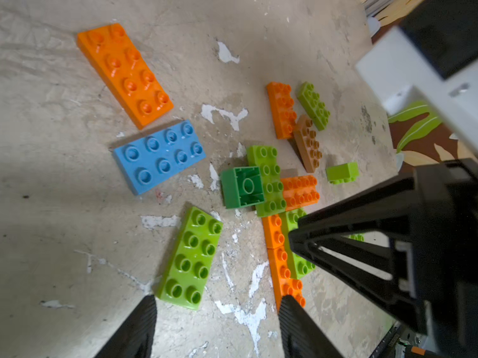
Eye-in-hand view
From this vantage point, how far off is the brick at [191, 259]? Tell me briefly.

From where the picture was taken, the brick at [191, 259] is about 6.1 in away.

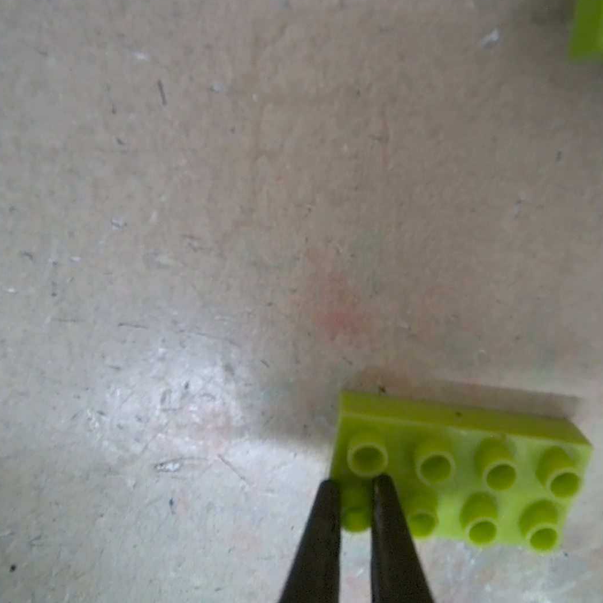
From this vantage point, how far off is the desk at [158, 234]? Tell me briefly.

From where the picture was taken, the desk at [158, 234] is about 3.4 in away.

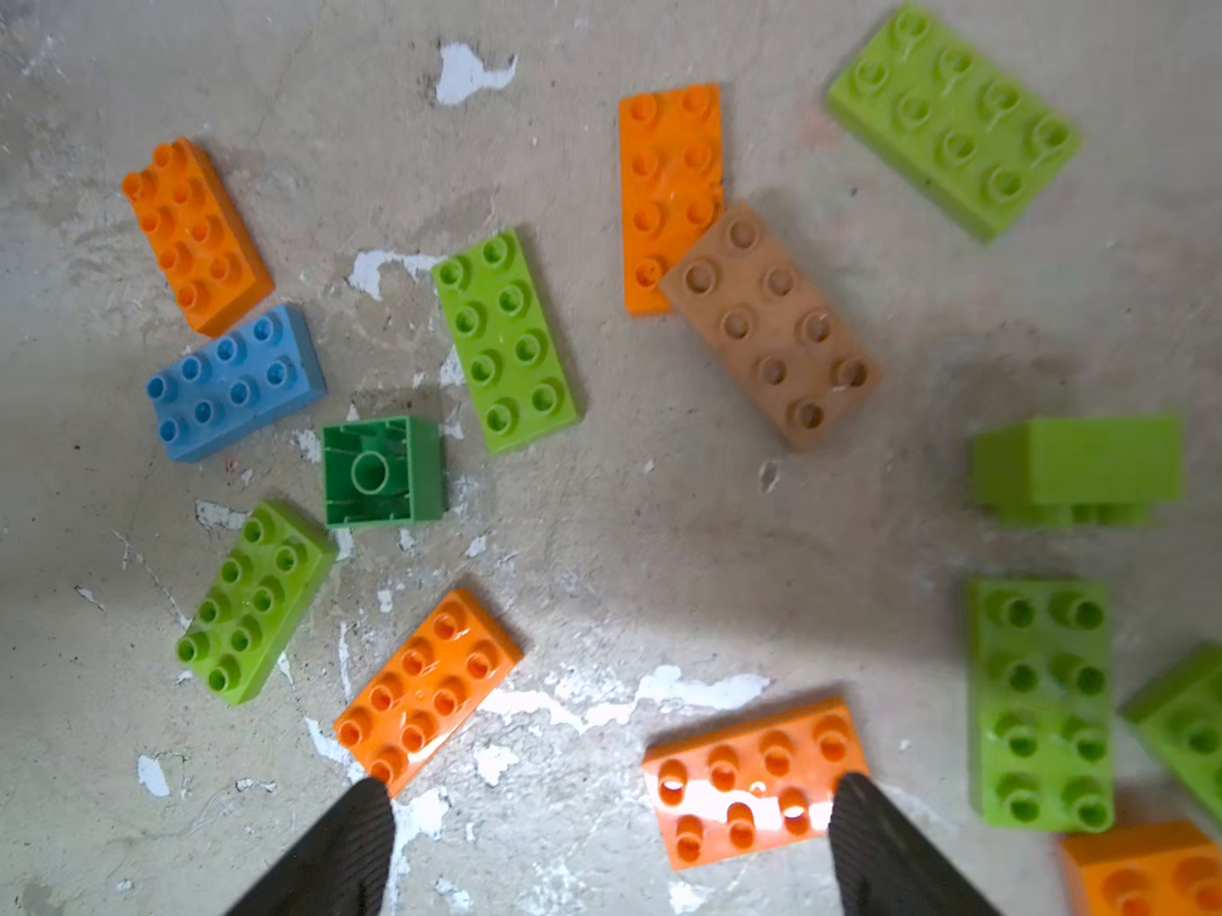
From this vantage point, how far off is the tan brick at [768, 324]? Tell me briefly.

From where the picture was taken, the tan brick at [768, 324] is about 6.2 in away.

